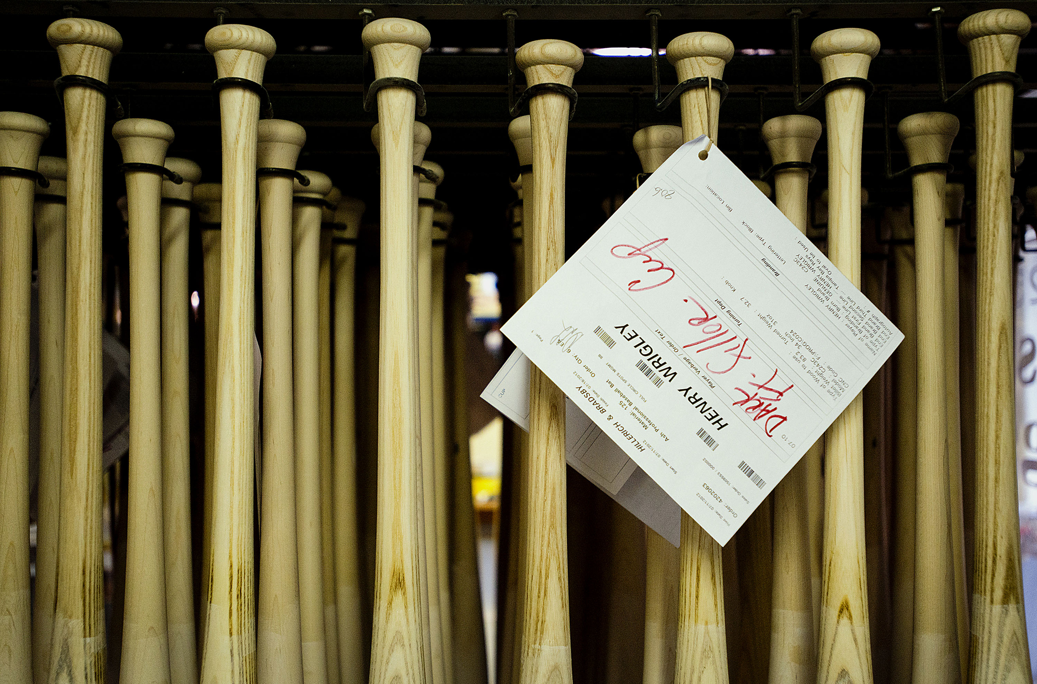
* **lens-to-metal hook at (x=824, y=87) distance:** 0.733 m
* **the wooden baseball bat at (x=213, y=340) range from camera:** 0.819 m
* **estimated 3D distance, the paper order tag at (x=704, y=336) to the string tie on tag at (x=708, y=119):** 0.164 m
